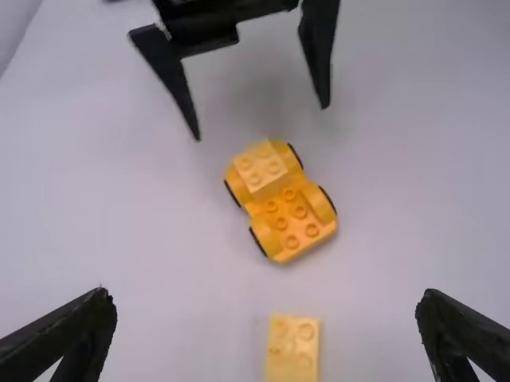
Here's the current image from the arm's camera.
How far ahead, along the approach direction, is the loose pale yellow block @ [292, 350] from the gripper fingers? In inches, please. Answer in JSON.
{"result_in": 2.3}
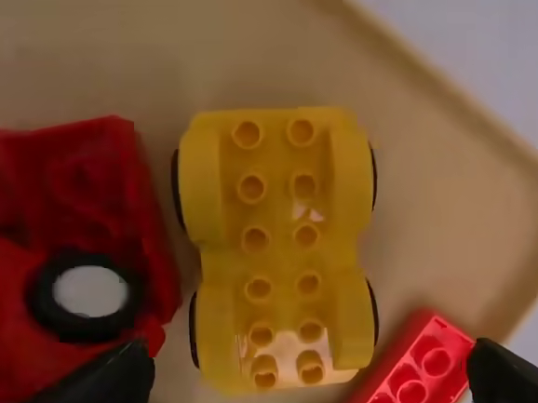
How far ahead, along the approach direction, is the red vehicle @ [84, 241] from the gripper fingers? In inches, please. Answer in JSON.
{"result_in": 1.0}
